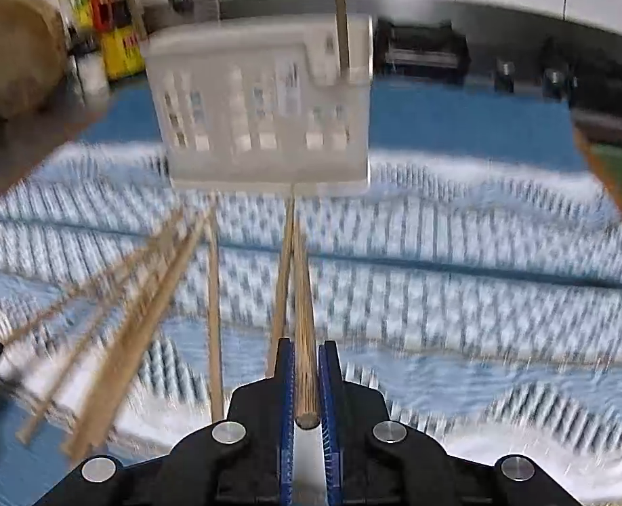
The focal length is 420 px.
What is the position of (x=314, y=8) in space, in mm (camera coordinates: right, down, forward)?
(12, -667, 1002)

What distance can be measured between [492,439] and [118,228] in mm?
335

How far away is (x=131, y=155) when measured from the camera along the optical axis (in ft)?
1.50

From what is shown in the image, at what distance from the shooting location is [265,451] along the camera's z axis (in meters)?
0.07

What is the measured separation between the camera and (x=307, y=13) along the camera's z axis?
3.326 ft

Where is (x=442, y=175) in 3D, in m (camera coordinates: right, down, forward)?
(0.127, -0.074, 0.384)

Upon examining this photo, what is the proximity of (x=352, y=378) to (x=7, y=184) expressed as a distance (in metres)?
0.55

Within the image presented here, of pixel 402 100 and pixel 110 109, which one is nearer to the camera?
pixel 402 100

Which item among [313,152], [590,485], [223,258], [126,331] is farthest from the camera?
[313,152]

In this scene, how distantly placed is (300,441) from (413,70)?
771 mm

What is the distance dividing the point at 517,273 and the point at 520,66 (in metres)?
0.76

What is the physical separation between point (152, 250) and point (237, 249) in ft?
0.23

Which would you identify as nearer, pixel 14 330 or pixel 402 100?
pixel 14 330

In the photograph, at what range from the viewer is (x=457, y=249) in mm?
302

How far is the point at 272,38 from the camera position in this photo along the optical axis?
28.2 cm

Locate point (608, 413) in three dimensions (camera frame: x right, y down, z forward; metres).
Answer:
(0.180, 0.097, 0.192)

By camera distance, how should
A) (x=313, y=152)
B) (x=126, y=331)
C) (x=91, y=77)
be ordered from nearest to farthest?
(x=126, y=331), (x=313, y=152), (x=91, y=77)

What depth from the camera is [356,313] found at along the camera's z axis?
0.878 ft

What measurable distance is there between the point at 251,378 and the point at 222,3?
1133mm

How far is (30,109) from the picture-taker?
0.71 meters

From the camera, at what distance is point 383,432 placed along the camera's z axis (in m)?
0.08

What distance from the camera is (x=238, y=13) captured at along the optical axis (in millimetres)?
1038

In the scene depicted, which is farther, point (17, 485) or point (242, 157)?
point (242, 157)
